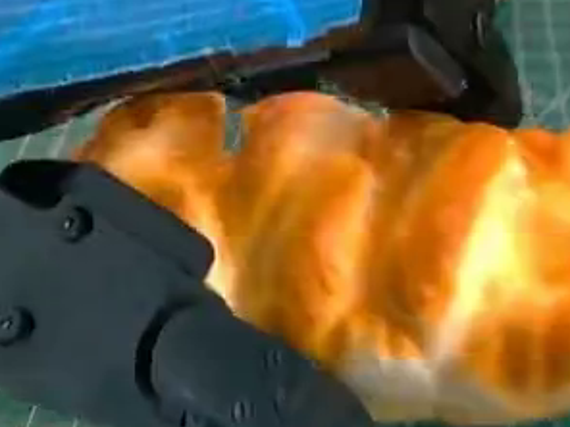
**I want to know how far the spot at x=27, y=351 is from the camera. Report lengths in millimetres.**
82 millimetres

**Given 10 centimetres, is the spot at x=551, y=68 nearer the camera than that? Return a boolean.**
false

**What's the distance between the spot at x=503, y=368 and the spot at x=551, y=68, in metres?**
0.118 metres

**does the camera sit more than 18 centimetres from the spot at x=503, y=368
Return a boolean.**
false

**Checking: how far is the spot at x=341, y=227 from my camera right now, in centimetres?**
12.7 centimetres

